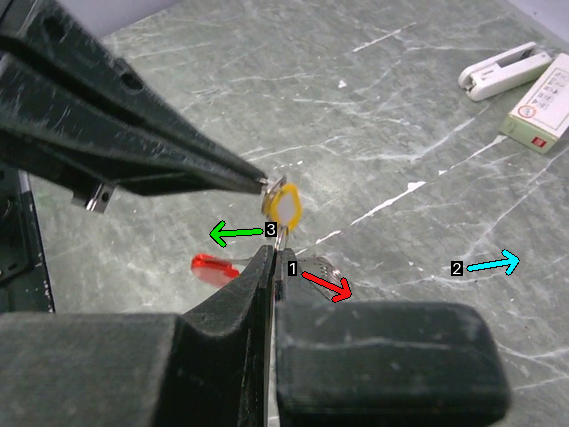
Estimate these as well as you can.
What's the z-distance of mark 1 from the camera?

Estimated at 35 centimeters.

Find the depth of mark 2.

That's 35 centimeters.

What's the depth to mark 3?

It's 40 centimeters away.

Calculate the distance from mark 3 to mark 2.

32 centimeters

